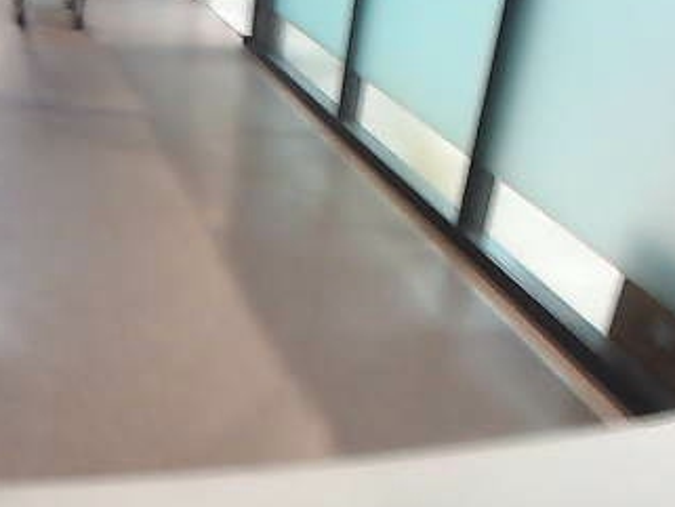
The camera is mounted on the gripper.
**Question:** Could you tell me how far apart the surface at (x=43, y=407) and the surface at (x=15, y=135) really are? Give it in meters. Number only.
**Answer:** 1.67

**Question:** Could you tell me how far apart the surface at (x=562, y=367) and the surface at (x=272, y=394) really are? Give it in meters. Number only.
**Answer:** 0.74

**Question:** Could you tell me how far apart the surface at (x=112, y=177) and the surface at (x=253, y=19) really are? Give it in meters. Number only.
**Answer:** 2.01

